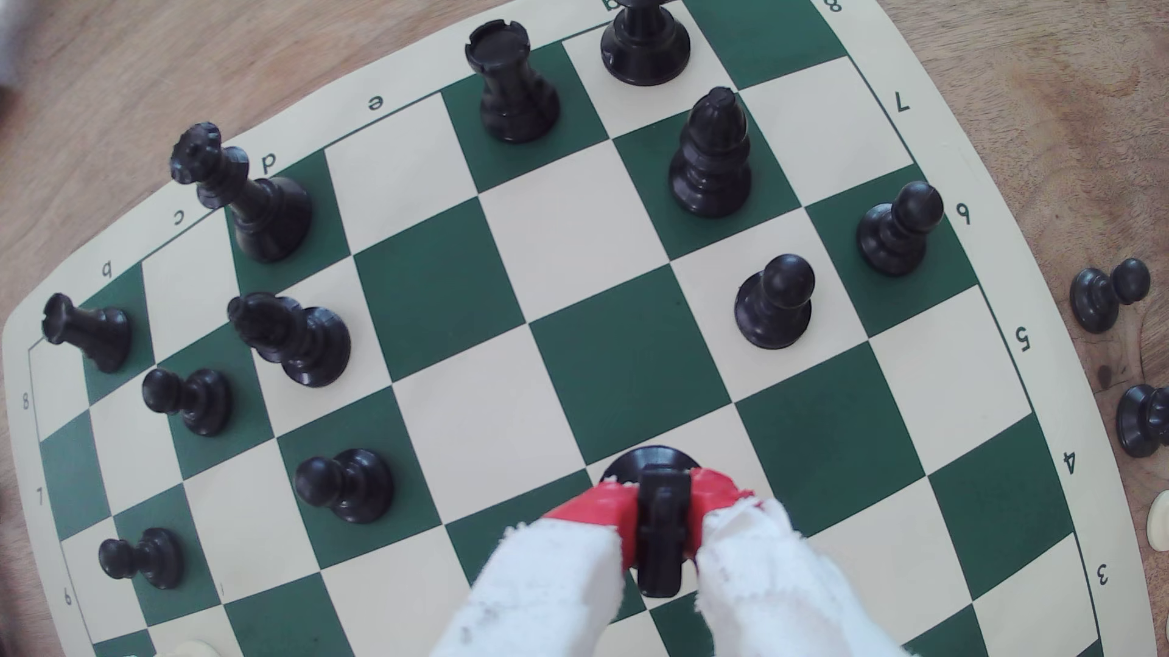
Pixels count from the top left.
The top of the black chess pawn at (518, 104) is 1.4 inches above the tabletop.
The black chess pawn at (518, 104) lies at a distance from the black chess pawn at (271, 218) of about 2.9 inches.
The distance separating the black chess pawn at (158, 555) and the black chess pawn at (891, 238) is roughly 8.4 inches.
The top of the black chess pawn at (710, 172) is 1.7 inches above the tabletop.
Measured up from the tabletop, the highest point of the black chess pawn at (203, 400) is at 1.2 inches.
